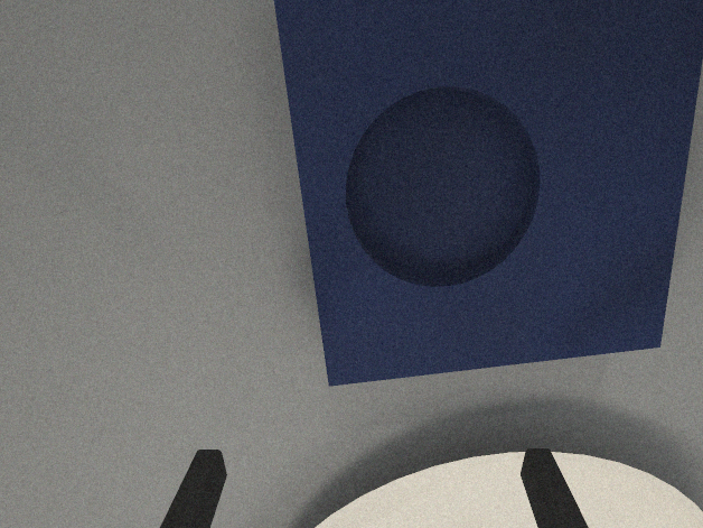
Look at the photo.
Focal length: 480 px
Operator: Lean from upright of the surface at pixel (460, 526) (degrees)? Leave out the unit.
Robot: 90
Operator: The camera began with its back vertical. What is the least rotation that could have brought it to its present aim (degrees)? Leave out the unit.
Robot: 74
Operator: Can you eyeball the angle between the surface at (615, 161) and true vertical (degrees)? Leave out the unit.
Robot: 90
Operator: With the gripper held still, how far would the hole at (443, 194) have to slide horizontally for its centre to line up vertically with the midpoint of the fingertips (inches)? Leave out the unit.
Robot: 3
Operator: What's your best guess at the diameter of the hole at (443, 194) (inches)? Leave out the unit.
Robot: 2
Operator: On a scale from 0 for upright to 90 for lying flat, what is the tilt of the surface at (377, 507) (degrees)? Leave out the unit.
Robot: 59
